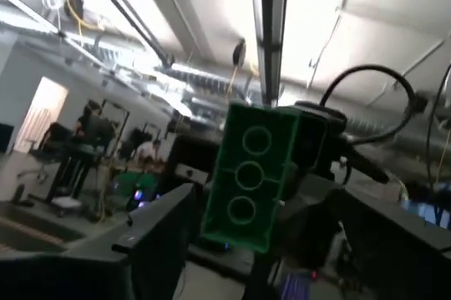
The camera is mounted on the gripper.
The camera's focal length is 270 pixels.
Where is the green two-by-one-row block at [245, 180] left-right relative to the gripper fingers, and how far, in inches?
left 0.4 in

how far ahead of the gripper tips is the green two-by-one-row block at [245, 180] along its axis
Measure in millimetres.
11 mm

